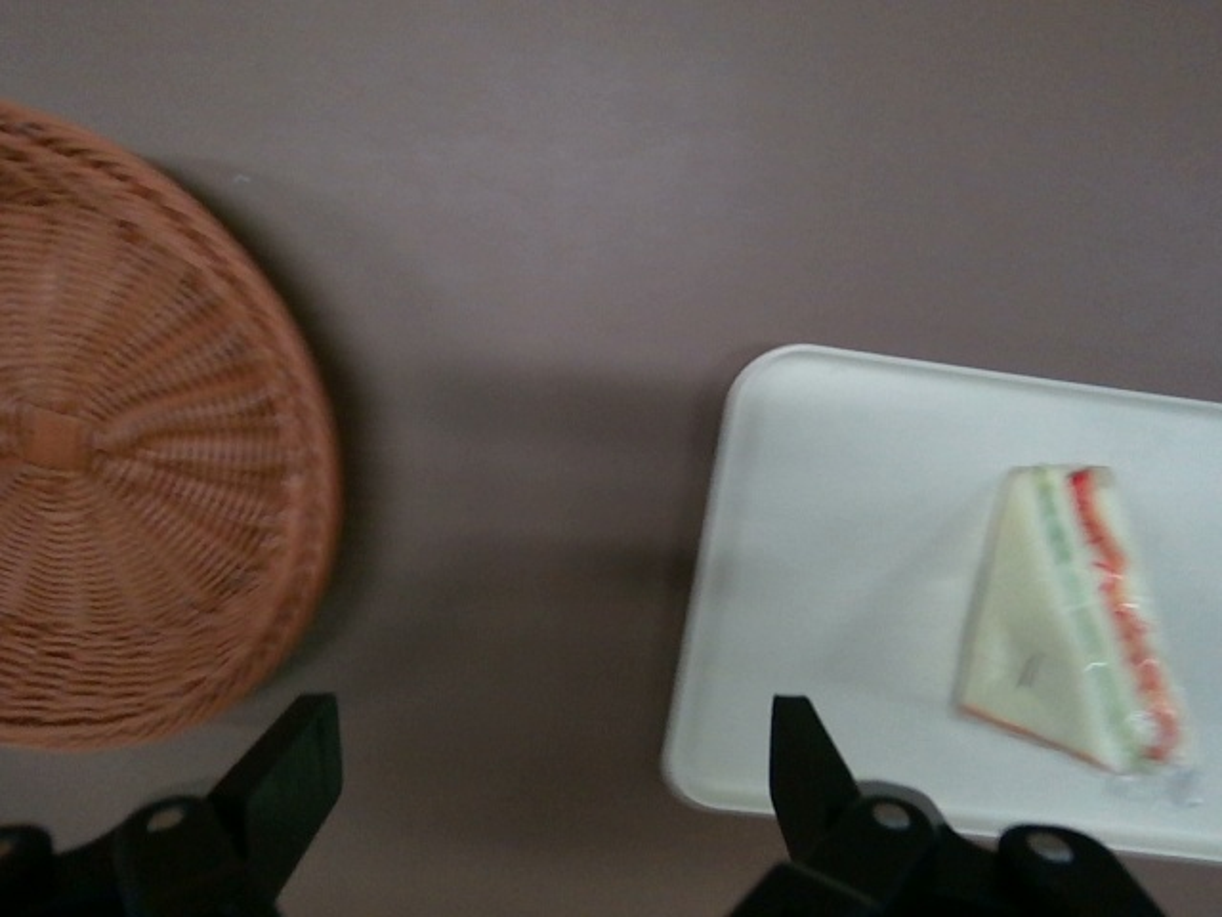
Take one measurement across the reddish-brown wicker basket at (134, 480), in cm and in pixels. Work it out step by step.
Physical size ≈ 25.2 cm
Edge pixels: (170, 180), (170, 732)
Size in pixels = 732 − 180 = 552 px
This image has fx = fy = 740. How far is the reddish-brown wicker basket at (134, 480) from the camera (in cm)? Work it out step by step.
Depth = focal length × physical size / size in pixels = 740 × 25.2 / 552 = 33.8 cm
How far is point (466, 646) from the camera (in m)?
0.41
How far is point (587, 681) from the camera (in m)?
0.41
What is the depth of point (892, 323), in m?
0.37
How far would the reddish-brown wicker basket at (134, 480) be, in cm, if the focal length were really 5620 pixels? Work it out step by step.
Depth = focal length × physical size / size in pixels = 5620 × 25.2 / 552 = 256.6 cm
